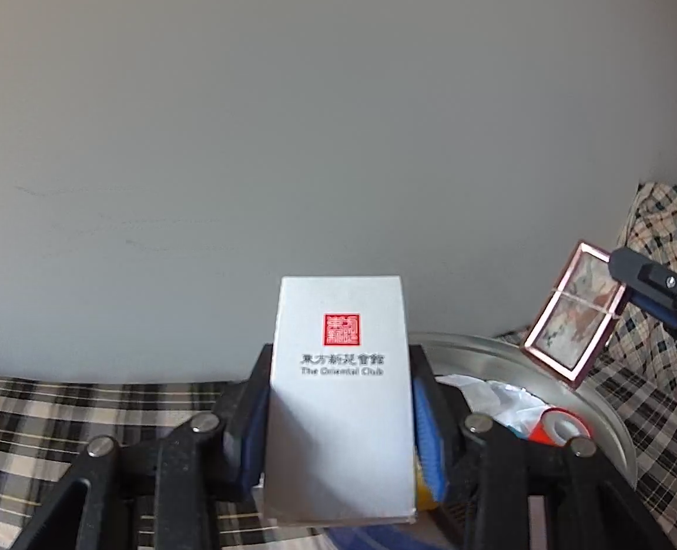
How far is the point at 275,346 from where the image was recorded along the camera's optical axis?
10.4 centimetres

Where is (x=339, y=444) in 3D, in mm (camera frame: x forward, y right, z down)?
(89, 0, 46)

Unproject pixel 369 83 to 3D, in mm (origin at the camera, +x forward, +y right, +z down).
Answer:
(307, 29, -181)

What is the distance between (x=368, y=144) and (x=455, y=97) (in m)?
0.120

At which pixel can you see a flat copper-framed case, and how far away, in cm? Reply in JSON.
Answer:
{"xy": [573, 316], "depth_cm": 16.0}

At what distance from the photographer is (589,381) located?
390mm

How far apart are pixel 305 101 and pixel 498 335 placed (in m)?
0.432

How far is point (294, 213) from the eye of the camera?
328 millimetres

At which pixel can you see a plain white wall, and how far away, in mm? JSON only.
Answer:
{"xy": [294, 99], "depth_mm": 290}

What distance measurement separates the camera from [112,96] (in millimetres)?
232

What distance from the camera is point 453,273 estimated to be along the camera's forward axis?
0.427 m

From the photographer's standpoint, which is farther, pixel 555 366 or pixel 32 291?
pixel 32 291

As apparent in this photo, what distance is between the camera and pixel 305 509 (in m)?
0.080

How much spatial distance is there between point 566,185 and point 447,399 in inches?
20.39

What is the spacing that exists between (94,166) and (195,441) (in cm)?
28.1

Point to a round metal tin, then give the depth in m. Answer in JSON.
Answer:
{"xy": [499, 354], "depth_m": 0.348}

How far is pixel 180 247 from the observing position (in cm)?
30.0

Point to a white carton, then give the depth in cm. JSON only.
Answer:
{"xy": [341, 392], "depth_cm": 9.6}

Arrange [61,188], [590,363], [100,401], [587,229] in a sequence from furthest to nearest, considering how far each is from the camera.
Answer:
1. [587,229]
2. [100,401]
3. [61,188]
4. [590,363]

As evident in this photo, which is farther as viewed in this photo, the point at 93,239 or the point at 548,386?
the point at 548,386

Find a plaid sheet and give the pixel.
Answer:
[0,422]

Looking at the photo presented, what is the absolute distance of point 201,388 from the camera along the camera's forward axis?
1.057 ft
